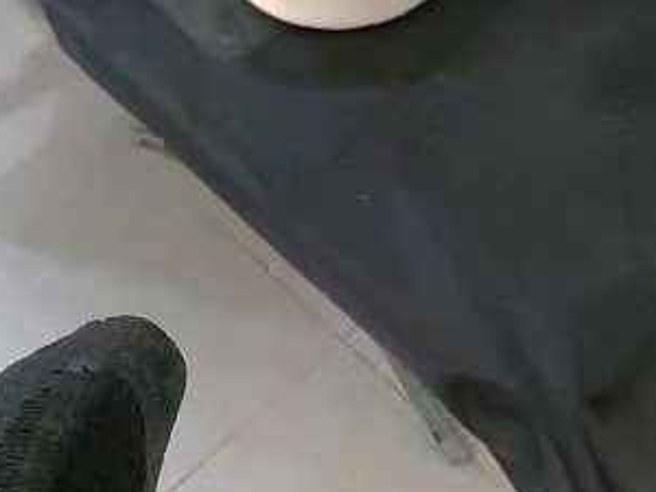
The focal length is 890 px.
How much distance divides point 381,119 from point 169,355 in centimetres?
15.5

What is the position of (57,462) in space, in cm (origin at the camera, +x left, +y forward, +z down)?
(2.1, 7.2, 1.7)

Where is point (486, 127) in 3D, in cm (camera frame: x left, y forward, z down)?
(-4.4, 24.0, -3.2)

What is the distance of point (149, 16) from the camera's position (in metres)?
0.276

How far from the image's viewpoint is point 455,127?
0.791 feet

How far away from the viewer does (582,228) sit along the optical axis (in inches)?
8.69

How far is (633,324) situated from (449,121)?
0.074 m

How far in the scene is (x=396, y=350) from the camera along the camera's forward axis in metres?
0.219

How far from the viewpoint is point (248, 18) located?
270 millimetres

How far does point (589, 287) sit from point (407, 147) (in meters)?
0.062

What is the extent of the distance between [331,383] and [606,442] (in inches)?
30.25

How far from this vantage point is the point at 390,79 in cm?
25.2

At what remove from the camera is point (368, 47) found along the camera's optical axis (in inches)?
10.20

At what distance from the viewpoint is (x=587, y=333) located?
0.676 ft

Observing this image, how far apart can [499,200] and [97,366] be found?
0.159 meters

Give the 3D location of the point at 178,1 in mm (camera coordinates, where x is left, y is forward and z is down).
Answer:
(46, 277, -75)

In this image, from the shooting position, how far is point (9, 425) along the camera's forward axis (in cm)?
7.4
